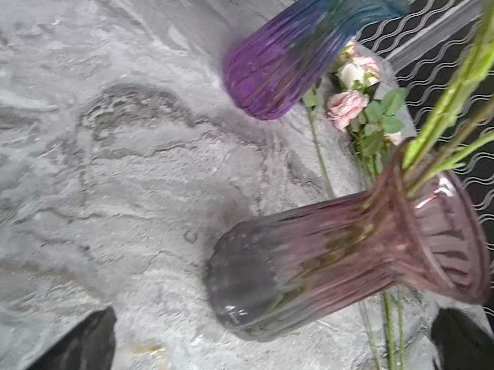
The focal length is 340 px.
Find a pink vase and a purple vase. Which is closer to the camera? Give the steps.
Pink vase: at (297, 262), depth ~ 24.8 cm
Purple vase: at (283, 57), depth ~ 39.9 cm
Comparison: 24.8 < 39.9
Closer to the camera: pink vase
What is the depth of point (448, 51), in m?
0.871
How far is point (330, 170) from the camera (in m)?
0.520
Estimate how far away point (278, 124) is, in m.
0.484
